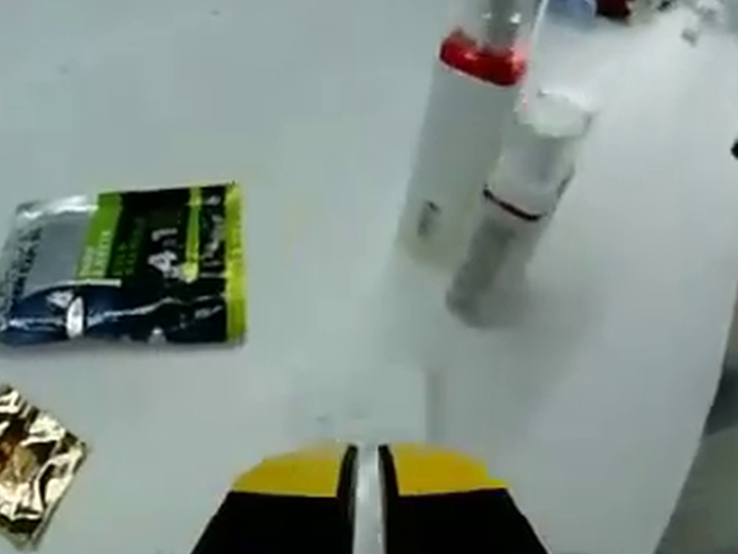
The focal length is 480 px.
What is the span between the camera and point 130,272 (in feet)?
0.57

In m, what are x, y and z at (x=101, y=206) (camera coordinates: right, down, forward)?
(-0.117, -0.029, 0.186)

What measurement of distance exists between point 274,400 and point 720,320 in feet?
0.72

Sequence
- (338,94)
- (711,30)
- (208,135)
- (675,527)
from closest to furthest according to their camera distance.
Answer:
(675,527), (208,135), (338,94), (711,30)

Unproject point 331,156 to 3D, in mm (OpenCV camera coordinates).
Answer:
(-17, -55, 215)

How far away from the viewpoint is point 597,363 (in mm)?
184

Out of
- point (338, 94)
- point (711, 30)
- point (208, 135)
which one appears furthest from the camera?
point (711, 30)

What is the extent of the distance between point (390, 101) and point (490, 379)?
14.6 cm

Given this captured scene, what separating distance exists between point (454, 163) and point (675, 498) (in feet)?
0.56

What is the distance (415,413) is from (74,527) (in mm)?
131

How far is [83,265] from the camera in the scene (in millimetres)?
173

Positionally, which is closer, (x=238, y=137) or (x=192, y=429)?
(x=192, y=429)

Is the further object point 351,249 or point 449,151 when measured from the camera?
point 351,249

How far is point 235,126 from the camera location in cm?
21.6

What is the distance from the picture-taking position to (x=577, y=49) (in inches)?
11.47

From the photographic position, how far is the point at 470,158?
0.17 metres

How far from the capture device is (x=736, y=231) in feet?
0.77

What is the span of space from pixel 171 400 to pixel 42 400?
0.05m

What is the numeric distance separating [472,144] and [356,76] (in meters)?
0.11

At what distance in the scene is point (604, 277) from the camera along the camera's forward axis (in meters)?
0.20

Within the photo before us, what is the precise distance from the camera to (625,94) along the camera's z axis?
10.78 inches

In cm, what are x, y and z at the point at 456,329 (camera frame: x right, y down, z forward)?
(3.4, 2.0, 18.4)
